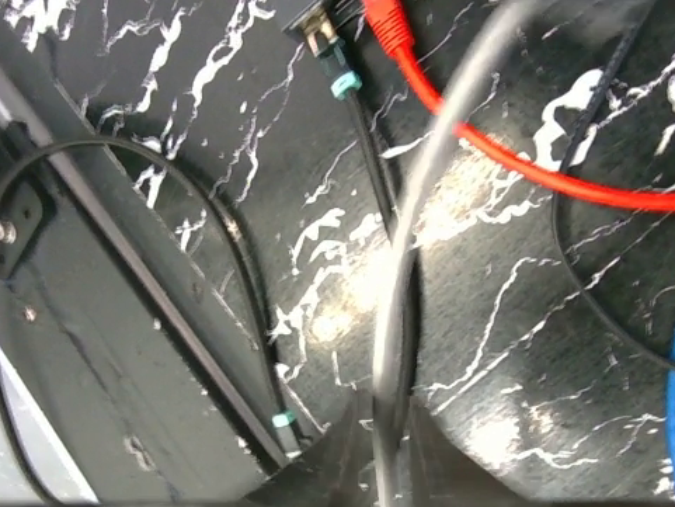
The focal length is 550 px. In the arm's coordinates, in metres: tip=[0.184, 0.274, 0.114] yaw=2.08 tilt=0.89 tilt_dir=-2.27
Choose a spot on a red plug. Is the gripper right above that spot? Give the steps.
Red plug: at (386, 16)
Going straight down, the gripper lands at: (482, 366)
Error right in the image ≈ -0.033 m
Error up in the image ≈ 0.147 m
Image right, in the arm's axes = (cos(yaw), sin(yaw)) = (cos(2.08), sin(2.08)) = (-0.487, 0.873)
Image up, in the arm's axes = (-sin(yaw), cos(yaw)) = (-0.873, -0.487)
Move = error right · image right + error up · image up = -0.033 · (-0.487, 0.873) + 0.147 · (-0.873, -0.487) = (-0.112, -0.100) m
Target = tip + move = (0.184, 0.274) + (-0.112, -0.100) = (0.072, 0.174) m
Length of the move = √((-0.112)² + (-0.100)²) = 0.150 m
Lined up (within 0.02 m)? 0.150 ≥ 0.02, so no
